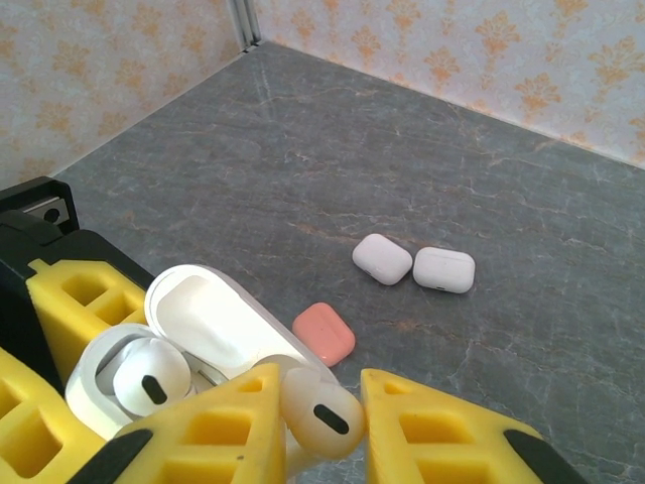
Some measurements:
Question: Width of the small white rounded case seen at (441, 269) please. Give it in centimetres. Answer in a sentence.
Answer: The real width of the small white rounded case seen at (441, 269) is roughly 4.1 centimetres.

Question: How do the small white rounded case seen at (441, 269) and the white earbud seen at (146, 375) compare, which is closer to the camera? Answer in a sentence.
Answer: Of the white earbud seen at (146, 375) and the small white rounded case seen at (441, 269), the one nearer the lens is the white earbud.

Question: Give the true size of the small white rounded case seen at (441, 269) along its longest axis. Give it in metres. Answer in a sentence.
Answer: The longest side of the small white rounded case seen at (441, 269) is approximately 0.059 metres.

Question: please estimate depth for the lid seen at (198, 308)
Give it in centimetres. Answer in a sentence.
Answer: The lid seen at (198, 308) is at a depth of 10.1 centimetres.

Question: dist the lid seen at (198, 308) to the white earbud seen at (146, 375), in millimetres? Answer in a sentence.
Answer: Between the lid seen at (198, 308) and the white earbud seen at (146, 375), the distance is 23 millimetres.

